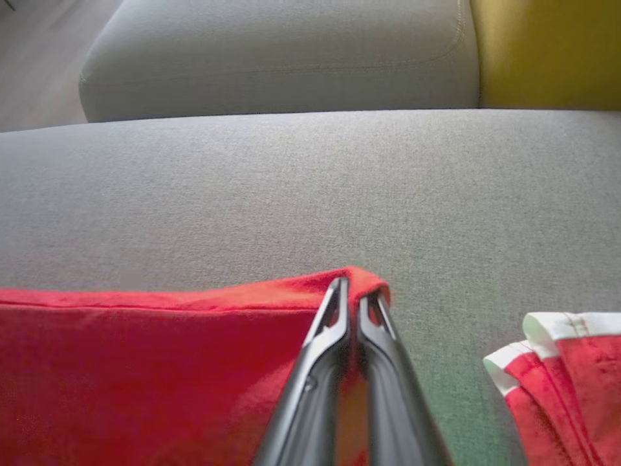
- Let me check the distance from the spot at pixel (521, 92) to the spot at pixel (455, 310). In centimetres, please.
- 30.6 centimetres
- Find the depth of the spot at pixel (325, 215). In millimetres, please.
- 218 millimetres
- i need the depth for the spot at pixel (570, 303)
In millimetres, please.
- 145 millimetres
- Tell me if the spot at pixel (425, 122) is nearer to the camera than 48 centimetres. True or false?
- true
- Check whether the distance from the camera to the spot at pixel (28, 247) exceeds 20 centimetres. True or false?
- true
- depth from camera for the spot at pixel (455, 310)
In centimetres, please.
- 15.8 centimetres
